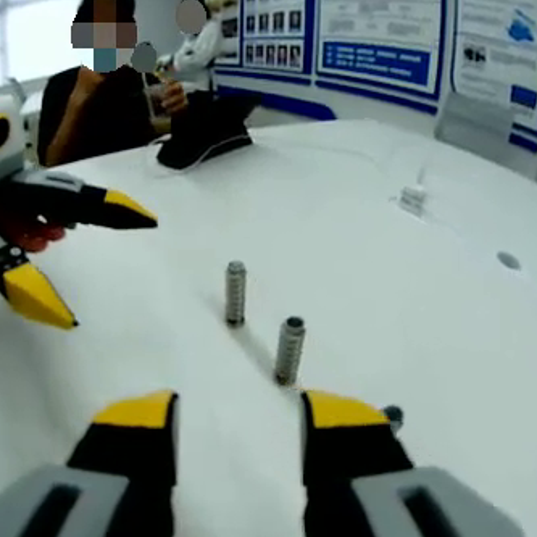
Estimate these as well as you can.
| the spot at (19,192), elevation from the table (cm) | 12.1 |
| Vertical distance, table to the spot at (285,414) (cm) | 0.0 |
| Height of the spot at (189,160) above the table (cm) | 1.5 |
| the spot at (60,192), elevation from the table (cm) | 11.4 |
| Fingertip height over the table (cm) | 8.4 |
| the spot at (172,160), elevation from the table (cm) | 1.8 |
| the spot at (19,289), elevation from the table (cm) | 10.7 |
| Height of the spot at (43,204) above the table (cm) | 10.7 |
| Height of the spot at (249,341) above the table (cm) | 0.0 |
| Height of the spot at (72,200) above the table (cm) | 10.7 |
